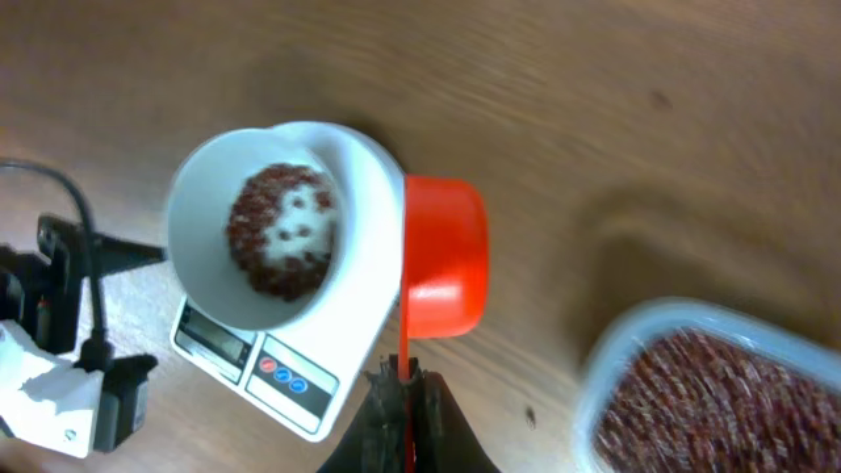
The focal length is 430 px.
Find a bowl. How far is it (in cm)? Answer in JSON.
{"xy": [238, 153], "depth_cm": 26.9}
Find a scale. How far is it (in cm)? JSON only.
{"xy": [291, 367], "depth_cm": 31.9}
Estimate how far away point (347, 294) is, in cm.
29.0
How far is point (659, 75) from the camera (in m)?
0.28
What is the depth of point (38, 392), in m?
0.22
